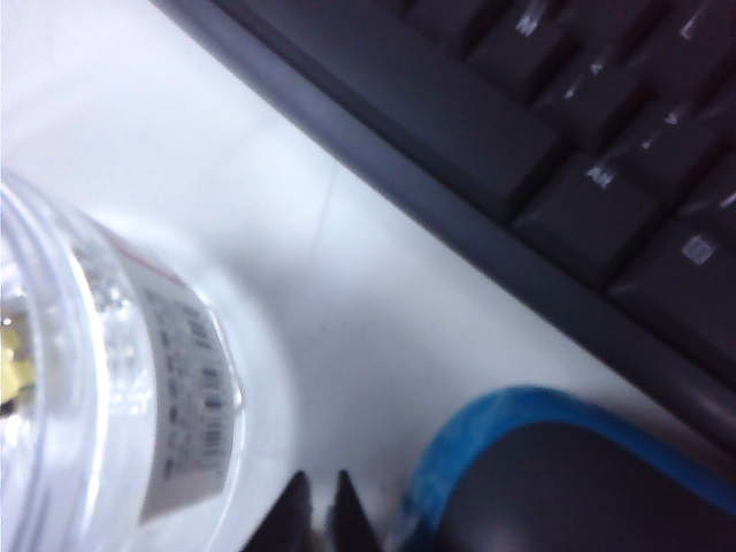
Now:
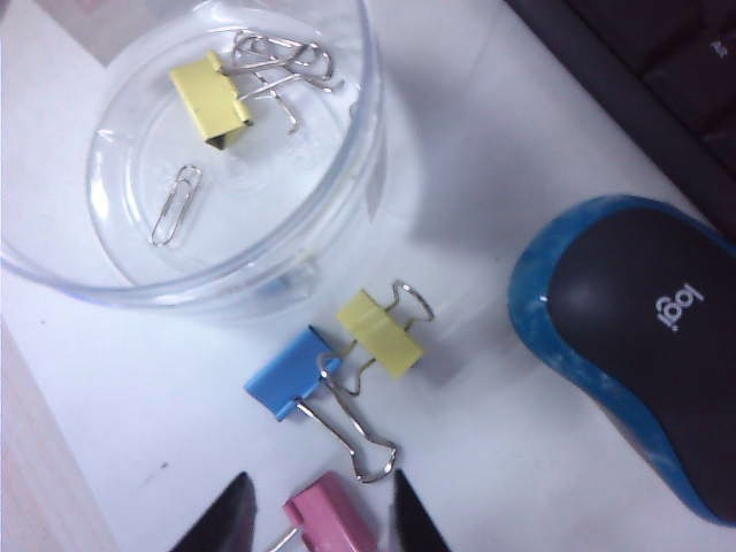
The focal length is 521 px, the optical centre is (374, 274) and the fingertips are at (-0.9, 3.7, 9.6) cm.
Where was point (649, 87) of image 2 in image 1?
[520, 236]
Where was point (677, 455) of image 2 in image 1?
out of view
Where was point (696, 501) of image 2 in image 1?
out of view
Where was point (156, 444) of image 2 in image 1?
out of view
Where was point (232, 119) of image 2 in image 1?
out of view
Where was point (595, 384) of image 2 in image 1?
out of view
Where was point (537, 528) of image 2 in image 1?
out of view
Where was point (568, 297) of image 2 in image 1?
out of view
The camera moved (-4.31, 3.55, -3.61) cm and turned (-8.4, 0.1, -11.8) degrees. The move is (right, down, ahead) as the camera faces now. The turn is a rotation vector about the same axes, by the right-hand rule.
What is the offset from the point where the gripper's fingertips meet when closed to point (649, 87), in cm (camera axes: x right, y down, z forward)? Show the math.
Match in image 1: (520, 236)
Lens distortion: small
Without the rotation = (520, 236) rotated by (8.4, -0.1, 11.8) degrees = (534, 190)
Shift in x = 534 - 649 = -115 px
Pixels from centre = 534 - 374 = 160 px
Depth = (focal length * move right - pixels from centre * move ahead) / shift = (521 * (-4.31) - 160 * (-3.61)) / (-115) = (-2245.51 - (-577.6)) / (-115) = -1667.91 / (-115) = 14.5 cm
Right of the camera = (x - centre x) * depth / focal length = (649 - 374) * 14.5 / 521 = 7.7 cm
Down from the camera = (y - centre y) * depth / focal length = (87 - 274) * 14.5 / 521 = -5.2 cm
From the fingertips = (right, down, depth) - fingertips = (7.7, -5.2, 14.5) - (-0.9, 3.7, 9.6) = (8.6, -8.9, 4.9) cm
If I closed now, would that point be between the fingertips? no
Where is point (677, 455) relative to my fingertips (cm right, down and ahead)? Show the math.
Match in image 1: out of view, so can't triangulate
Estimated depth: about 12.6 cm
Right of the camera = (x - centre x) * depth / focal length = (677 - 374) * 12.6 / 521 = 7.3 cm
Down from the camera = (y - centre y) * depth / focal length = (455 - 274) * 12.6 / 521 = 4.4 cm
From the fingertips = (right, down, depth) - fingertips = (7.3, 4.4, 12.6) - (-0.9, 3.7, 9.6) = (8.2, 0.7, 3.0) cm
If I closed now, would that point be between the fingertips? no
